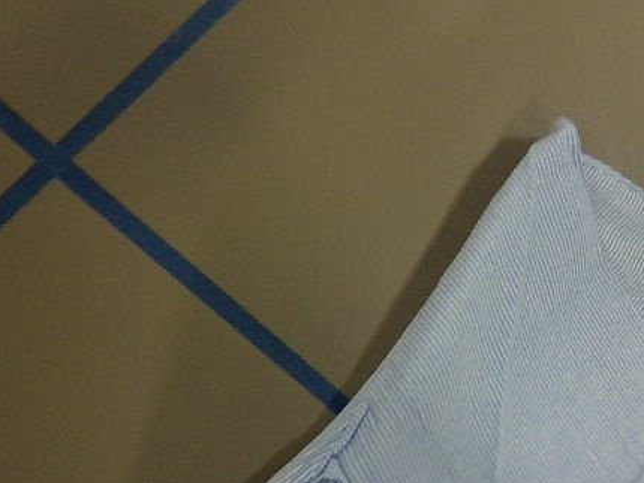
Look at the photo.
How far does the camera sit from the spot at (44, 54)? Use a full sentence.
The z-distance from the camera to the spot at (44, 54) is 32.4 centimeters.
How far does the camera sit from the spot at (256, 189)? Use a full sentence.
The z-distance from the camera to the spot at (256, 189) is 34.2 centimeters.
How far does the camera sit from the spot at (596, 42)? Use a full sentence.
The z-distance from the camera to the spot at (596, 42) is 42.0 centimeters.
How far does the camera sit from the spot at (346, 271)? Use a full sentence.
The z-distance from the camera to the spot at (346, 271) is 35.0 centimeters.
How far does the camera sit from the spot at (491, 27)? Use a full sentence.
The z-distance from the camera to the spot at (491, 27) is 39.9 centimeters.
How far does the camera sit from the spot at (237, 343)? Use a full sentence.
The z-distance from the camera to the spot at (237, 343) is 32.6 centimeters.
